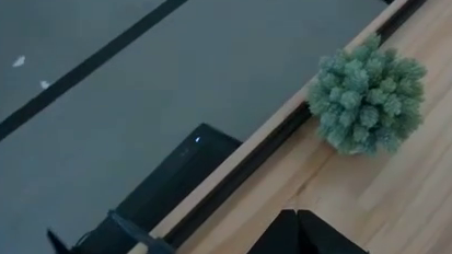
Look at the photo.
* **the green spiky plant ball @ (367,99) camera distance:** 42 cm.
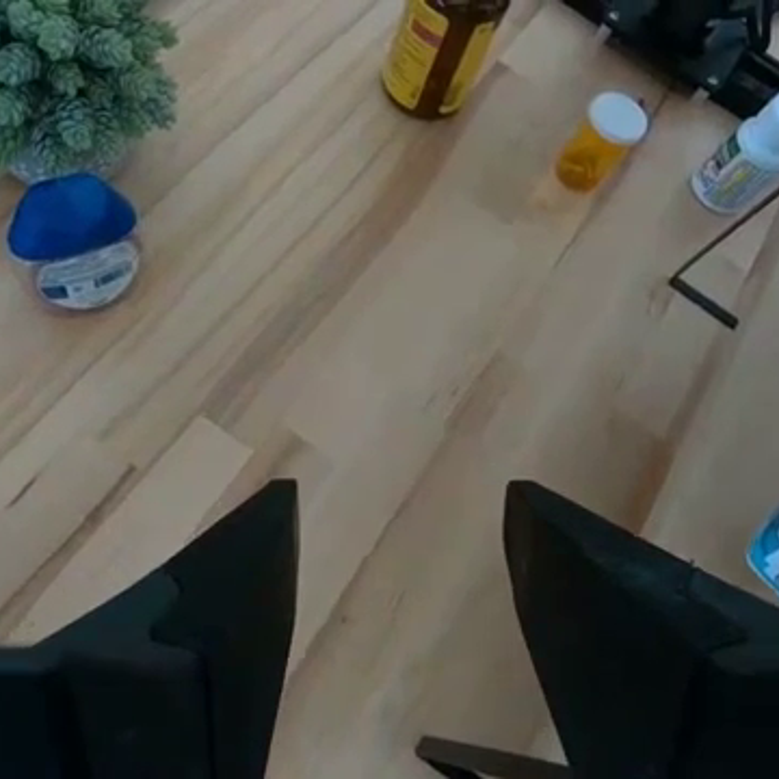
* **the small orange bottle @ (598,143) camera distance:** 53 cm.
